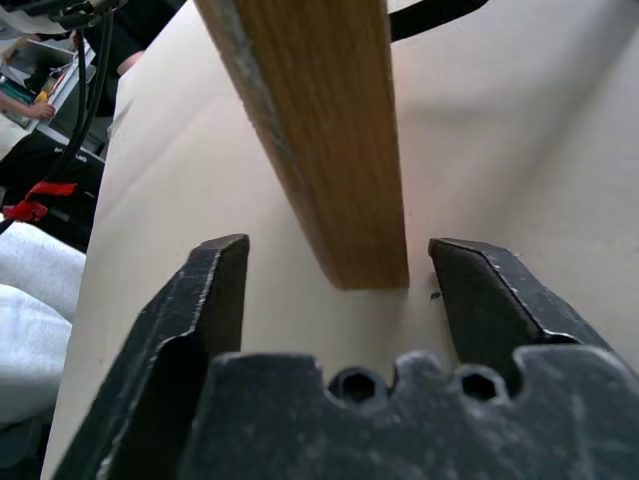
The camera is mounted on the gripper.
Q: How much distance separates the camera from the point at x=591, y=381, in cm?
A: Around 5.5 centimetres.
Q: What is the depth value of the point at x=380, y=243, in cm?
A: It's roughly 9.8 centimetres from the lens.
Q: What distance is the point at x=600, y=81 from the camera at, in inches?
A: Its depth is about 4.5 inches.
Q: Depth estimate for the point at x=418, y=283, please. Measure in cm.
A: The camera is 11.2 centimetres from the point at x=418, y=283.
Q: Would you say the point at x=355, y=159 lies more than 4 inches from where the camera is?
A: No
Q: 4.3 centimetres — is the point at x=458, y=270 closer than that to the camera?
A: No
